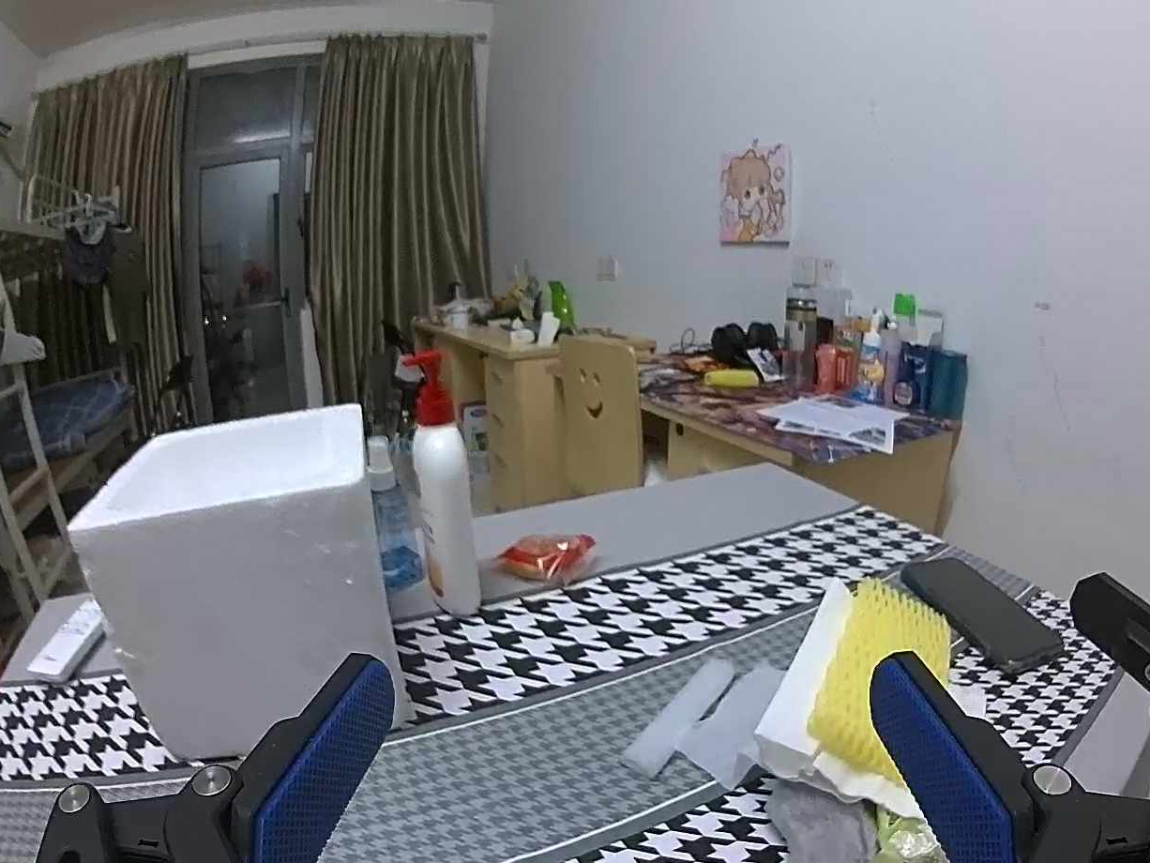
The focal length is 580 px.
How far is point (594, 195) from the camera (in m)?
2.328
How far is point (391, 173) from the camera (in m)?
3.127
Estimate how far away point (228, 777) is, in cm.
6.2
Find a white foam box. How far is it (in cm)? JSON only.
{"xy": [242, 578], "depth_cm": 23.6}
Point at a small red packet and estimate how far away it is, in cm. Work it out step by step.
Position in the image: (547, 556)
Endpoints: (499, 561), (586, 557)
Span in the image = sqrt((586 - 499)^2 + (561 - 557)^2) = 87 px
Actual span ≈ 7.7 cm
Distance = focal length * actual span / span in the image = 580 * 7.7 / 87 = 51.3 cm
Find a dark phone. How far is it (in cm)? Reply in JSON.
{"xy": [982, 613], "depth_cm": 40.7}
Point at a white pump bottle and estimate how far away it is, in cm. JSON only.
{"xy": [443, 508], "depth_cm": 39.7}
